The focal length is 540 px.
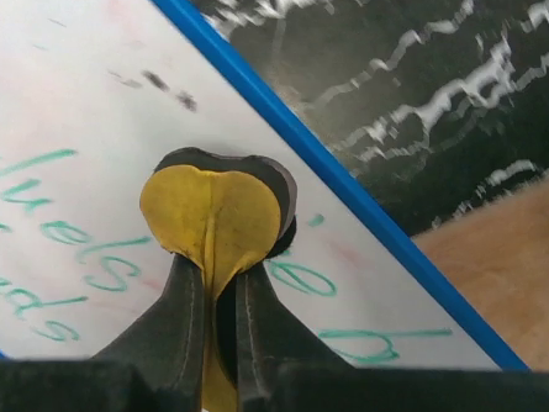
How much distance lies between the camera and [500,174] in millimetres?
305

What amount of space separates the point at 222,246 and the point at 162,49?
0.058m

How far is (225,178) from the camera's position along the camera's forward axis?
120 millimetres

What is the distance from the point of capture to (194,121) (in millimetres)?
152

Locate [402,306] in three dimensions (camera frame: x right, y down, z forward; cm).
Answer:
(4.0, 3.2, 17.5)

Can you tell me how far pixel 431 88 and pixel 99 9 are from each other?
210 mm

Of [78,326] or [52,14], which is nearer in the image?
[52,14]

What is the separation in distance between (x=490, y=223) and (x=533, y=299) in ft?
0.153

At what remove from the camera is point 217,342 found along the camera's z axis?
0.357 ft

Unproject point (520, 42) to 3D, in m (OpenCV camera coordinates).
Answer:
(0.134, -0.090, 0.303)

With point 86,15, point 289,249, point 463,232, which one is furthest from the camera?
point 463,232

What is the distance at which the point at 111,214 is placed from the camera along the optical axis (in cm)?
18.2

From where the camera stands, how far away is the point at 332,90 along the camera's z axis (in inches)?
11.68

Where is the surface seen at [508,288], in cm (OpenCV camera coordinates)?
(12.4, 4.4, 29.6)

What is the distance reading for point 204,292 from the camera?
113 millimetres

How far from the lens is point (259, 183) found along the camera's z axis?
0.393ft

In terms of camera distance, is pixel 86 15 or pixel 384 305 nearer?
pixel 86 15

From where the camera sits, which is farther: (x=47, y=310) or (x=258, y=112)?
(x=47, y=310)

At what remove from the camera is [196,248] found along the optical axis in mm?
122

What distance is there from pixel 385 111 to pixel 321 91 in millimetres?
37

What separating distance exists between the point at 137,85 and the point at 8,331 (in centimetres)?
15.5

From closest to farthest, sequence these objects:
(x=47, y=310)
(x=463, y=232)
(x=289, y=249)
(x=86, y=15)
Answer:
(x=86, y=15) → (x=289, y=249) → (x=47, y=310) → (x=463, y=232)

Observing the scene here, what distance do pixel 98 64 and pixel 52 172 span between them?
0.047 metres
